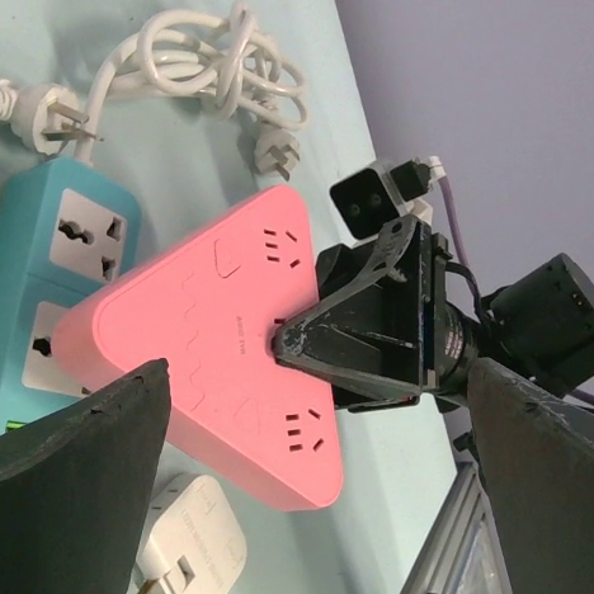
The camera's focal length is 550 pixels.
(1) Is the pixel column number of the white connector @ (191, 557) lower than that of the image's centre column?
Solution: Yes
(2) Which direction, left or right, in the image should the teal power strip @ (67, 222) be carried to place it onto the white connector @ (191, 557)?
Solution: Right
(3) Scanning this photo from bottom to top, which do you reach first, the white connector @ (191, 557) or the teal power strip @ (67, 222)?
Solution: The white connector
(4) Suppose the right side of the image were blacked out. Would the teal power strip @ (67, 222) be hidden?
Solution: No
